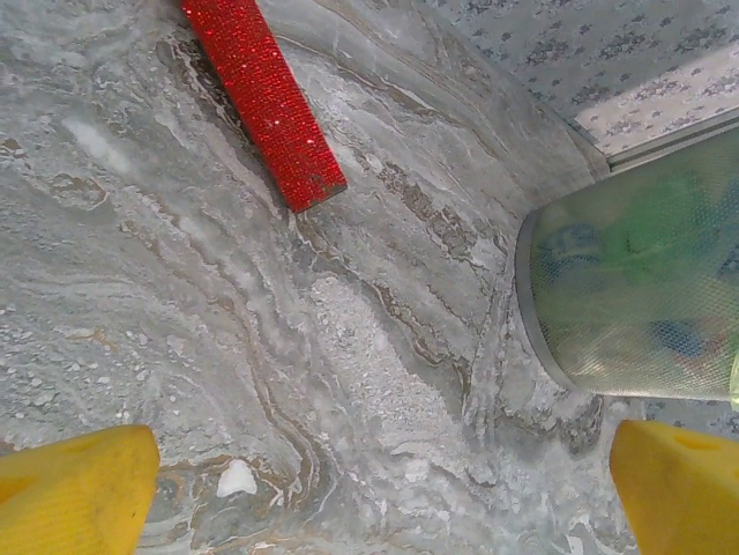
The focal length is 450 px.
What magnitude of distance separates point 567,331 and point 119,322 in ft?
1.208

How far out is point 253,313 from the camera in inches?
10.06

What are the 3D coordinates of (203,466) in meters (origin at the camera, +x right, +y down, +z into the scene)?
(-0.084, 0.092, 0.221)

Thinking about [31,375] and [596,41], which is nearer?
[31,375]

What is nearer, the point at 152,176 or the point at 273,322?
the point at 152,176

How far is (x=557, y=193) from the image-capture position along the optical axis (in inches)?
21.86

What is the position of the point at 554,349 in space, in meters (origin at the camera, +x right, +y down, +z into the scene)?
(0.175, 0.069, 0.439)

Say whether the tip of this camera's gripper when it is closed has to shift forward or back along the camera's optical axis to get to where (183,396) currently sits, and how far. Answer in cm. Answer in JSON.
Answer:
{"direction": "forward", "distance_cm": 12.8}

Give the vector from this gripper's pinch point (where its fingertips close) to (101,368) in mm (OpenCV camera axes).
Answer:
(-124, 5, 108)

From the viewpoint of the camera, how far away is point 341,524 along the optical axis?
0.265 m

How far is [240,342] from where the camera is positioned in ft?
0.810

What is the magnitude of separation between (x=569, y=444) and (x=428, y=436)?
0.694ft

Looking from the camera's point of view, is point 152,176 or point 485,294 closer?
point 152,176

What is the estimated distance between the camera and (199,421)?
8.82 inches

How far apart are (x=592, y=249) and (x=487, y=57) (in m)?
0.264

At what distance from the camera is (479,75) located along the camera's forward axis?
1.594 feet

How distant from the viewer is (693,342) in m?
0.353

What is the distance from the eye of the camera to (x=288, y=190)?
268 mm

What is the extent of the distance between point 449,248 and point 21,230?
0.956ft

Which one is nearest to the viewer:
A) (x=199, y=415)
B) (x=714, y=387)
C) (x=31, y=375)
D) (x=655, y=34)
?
(x=31, y=375)

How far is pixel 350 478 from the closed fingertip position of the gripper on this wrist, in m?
0.203

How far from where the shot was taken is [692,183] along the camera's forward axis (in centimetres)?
35.8

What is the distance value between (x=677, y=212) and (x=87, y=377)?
1.358 ft

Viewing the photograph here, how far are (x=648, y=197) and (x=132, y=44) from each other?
0.398 m

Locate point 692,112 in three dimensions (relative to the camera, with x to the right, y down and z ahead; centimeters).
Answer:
(46.1, -24.0, 65.2)

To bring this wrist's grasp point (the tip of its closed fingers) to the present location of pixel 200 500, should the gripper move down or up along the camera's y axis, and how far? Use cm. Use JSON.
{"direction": "down", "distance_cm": 7.2}

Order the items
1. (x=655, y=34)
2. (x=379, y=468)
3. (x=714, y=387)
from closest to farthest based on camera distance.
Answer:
(x=379, y=468)
(x=714, y=387)
(x=655, y=34)
